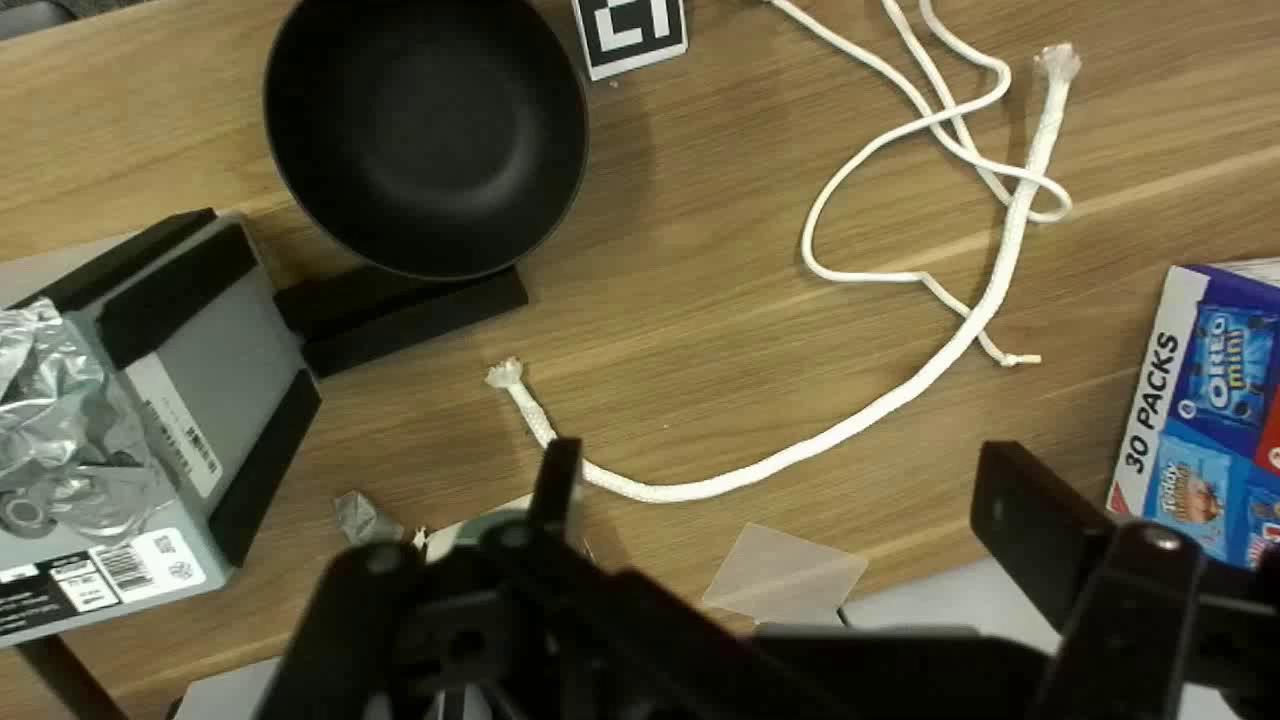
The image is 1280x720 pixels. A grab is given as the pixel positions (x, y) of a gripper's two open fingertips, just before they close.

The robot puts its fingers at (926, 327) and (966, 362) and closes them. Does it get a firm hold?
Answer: Yes

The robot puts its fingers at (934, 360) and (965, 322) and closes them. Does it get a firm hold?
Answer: No

